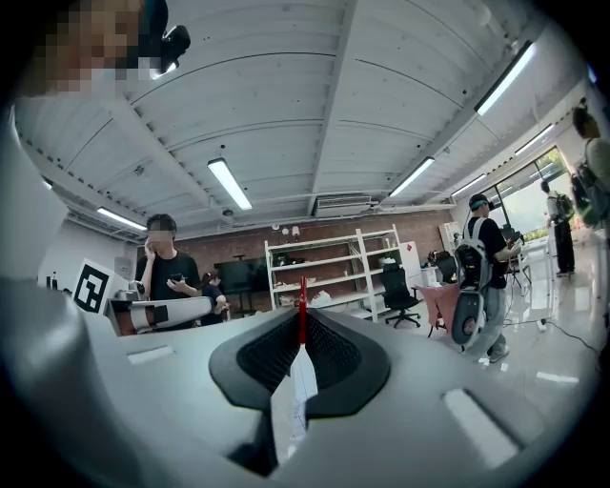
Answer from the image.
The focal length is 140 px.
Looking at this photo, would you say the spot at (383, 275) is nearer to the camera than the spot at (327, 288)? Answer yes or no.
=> Yes
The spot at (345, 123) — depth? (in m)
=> About 1.4 m.
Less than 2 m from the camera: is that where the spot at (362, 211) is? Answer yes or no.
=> No
